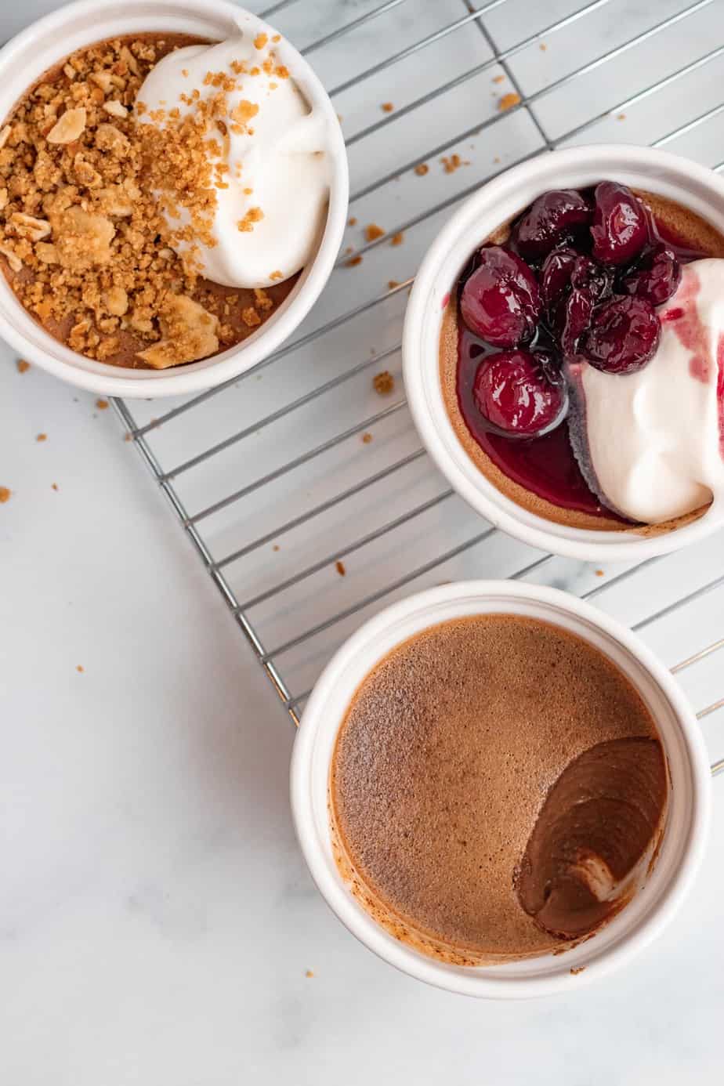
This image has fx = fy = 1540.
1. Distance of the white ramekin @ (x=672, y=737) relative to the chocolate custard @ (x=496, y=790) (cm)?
4.0 centimetres.
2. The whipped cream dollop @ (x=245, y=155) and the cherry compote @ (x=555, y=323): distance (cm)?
7.5 centimetres.
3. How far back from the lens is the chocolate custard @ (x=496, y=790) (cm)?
34.0 centimetres.
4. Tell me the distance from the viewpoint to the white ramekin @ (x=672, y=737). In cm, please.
33.3 centimetres.
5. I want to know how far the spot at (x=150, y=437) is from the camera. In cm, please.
36.9 centimetres.
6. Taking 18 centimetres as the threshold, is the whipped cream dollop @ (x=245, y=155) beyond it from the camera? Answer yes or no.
Yes.
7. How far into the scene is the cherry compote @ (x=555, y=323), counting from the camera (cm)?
33.0 centimetres.
